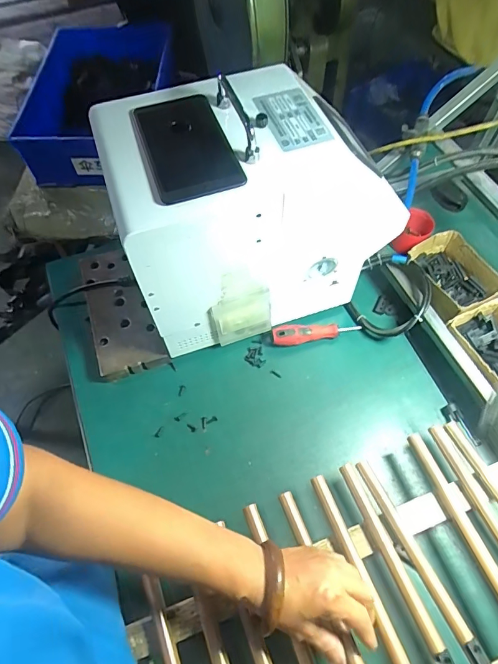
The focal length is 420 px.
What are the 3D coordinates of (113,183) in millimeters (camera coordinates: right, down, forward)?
(-210, -230, 645)

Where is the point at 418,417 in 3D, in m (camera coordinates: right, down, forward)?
(0.240, 0.121, 0.590)

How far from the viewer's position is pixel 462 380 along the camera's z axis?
594mm

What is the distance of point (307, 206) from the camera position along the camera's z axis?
0.453 m

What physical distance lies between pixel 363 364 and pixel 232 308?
225 millimetres

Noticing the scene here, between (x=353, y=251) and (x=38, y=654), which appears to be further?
(x=353, y=251)

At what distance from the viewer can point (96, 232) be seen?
3.701ft

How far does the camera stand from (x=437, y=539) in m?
0.519

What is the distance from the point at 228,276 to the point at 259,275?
4.4cm

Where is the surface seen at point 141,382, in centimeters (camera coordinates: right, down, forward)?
(-16.3, 7.7, 63.3)

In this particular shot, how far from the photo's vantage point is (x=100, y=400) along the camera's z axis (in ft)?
2.017

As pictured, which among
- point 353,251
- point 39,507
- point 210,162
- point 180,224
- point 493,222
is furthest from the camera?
point 493,222

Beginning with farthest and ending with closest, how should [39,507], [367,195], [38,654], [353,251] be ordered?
[353,251], [367,195], [39,507], [38,654]

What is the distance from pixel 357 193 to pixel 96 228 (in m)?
0.837

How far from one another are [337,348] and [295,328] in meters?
0.076

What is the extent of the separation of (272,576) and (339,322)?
41.4cm

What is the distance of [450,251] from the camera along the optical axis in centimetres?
71.2

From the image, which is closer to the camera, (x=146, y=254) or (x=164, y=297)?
(x=146, y=254)

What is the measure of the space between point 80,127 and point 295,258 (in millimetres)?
736

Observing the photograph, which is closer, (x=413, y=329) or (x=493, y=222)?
(x=413, y=329)

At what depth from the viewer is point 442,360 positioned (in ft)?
2.004

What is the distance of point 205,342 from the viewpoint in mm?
631

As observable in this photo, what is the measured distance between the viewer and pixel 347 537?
473 mm
